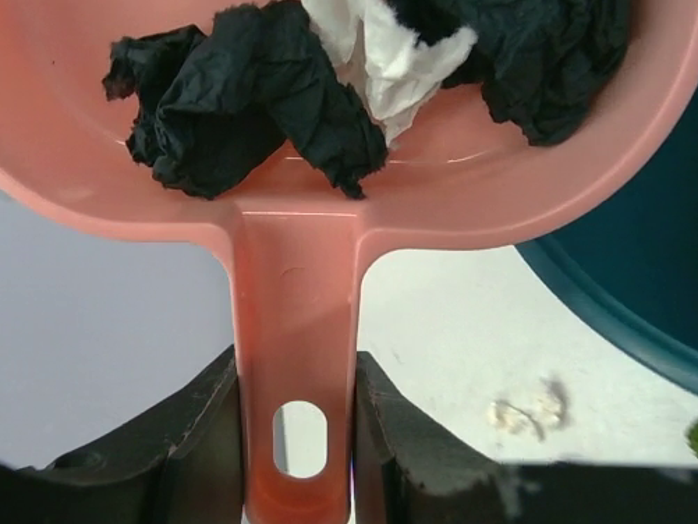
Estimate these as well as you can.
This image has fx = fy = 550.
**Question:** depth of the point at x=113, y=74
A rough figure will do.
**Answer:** 10 centimetres

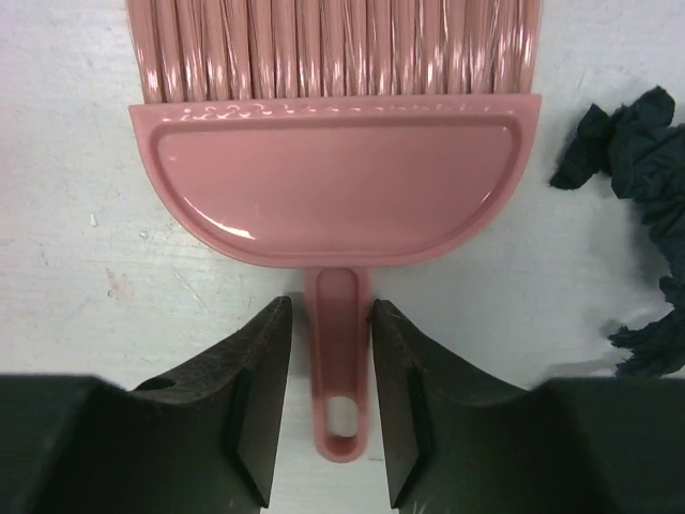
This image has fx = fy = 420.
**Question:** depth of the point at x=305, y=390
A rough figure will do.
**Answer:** 16 centimetres

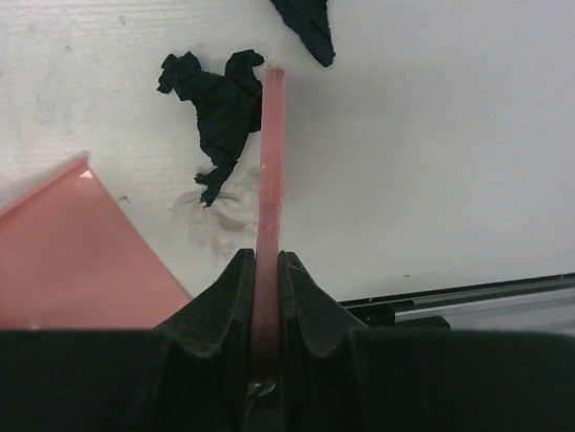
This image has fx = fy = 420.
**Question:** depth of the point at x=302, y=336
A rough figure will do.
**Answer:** 7 centimetres

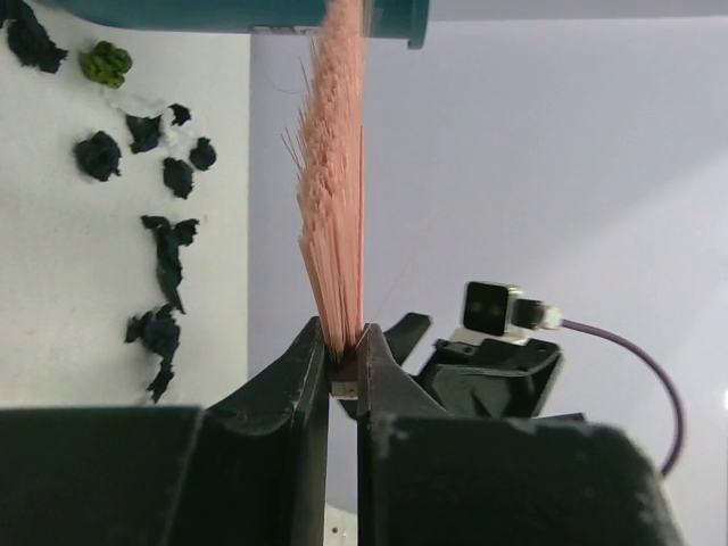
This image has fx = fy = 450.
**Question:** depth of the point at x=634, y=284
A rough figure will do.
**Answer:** 79 centimetres

